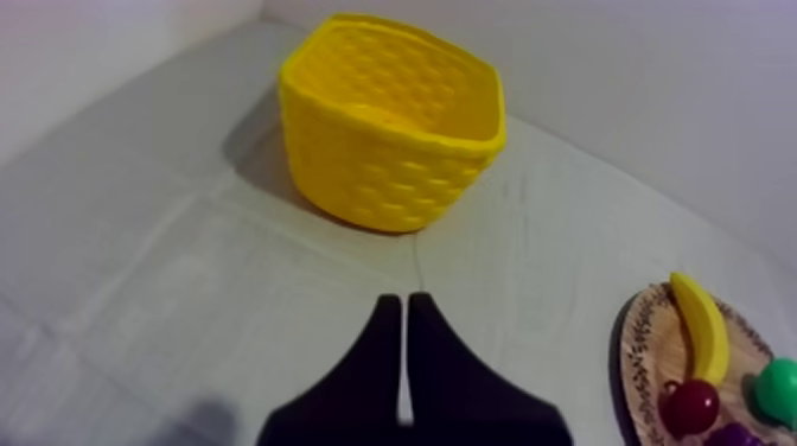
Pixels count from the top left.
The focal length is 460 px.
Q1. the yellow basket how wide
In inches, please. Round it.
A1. 7 in

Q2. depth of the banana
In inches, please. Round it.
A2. 17 in

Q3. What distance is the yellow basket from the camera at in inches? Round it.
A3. 21 in

